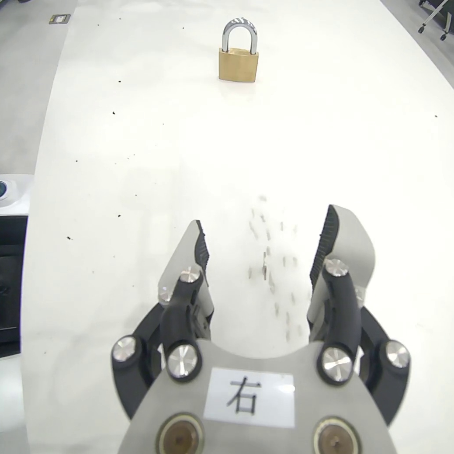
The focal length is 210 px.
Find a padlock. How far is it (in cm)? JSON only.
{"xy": [236, 63], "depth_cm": 23.5}
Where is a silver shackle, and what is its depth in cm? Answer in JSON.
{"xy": [240, 21], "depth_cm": 20.2}
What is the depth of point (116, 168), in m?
0.189
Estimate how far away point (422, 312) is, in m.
0.185
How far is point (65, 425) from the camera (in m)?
0.115
